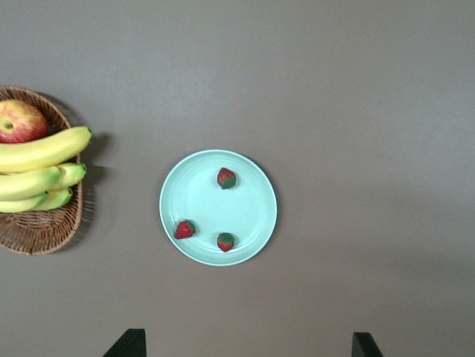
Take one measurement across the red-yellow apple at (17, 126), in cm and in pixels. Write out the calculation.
Real size: about 6.4 cm
Edge pixels: (17, 100), (17, 142)
Apparent size = 142 - 100 = 42 px
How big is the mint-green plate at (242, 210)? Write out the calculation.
Real size: about 19.8 cm
Edge pixels: (159, 207), (276, 207)
Apparent size = 276 - 159 = 117 px
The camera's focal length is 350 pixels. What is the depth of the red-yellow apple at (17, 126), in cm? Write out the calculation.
Distance from the camera = focal length * real size / apparent size = 350 * 6.4 / 42 = 53.3 cm
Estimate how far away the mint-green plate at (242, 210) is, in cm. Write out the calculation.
Distance from the camera = focal length * real size / apparent size = 350 * 19.8 / 117 = 59.2 cm
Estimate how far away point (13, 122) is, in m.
0.52
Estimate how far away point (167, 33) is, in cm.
55.3
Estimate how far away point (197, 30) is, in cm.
55.1
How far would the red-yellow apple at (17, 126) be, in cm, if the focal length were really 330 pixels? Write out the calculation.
Distance from the camera = focal length * real size / apparent size = 330 * 6.4 / 42 = 50.3 cm
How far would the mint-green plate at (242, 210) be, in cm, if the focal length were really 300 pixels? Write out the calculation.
Distance from the camera = focal length * real size / apparent size = 300 * 19.8 / 117 = 50.8 cm
